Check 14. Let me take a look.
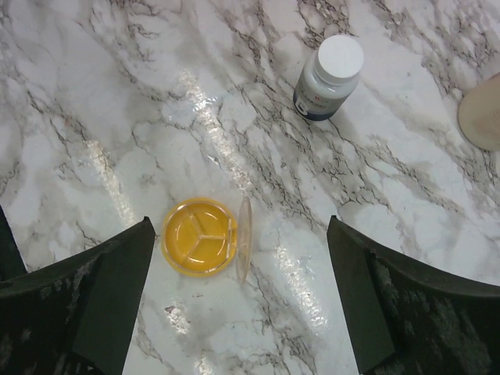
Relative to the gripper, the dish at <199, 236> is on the left.
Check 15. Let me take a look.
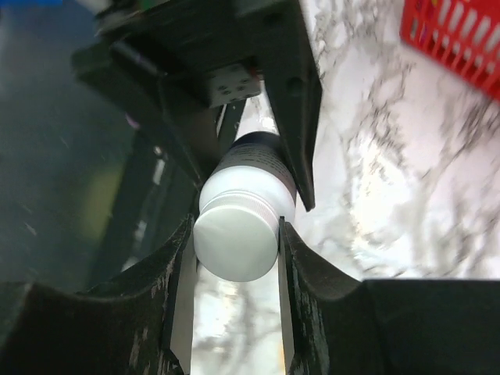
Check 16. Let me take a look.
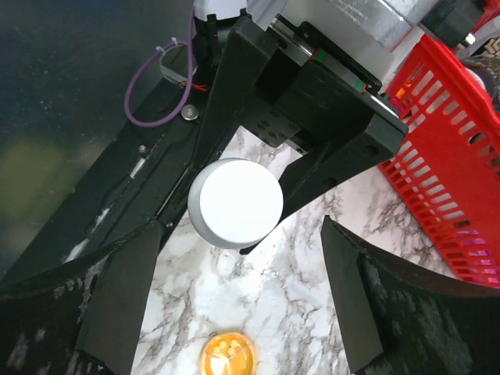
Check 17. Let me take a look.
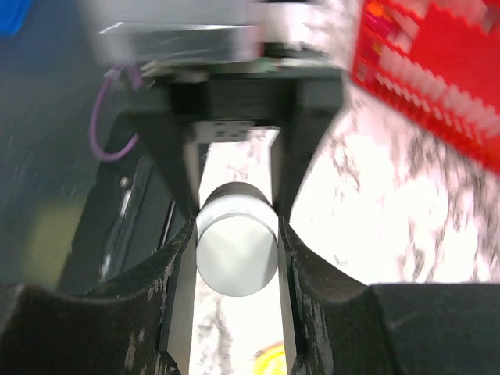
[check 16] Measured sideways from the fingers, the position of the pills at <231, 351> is 2.3 centimetres to the left.
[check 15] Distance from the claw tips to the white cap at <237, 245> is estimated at 1.7 centimetres.
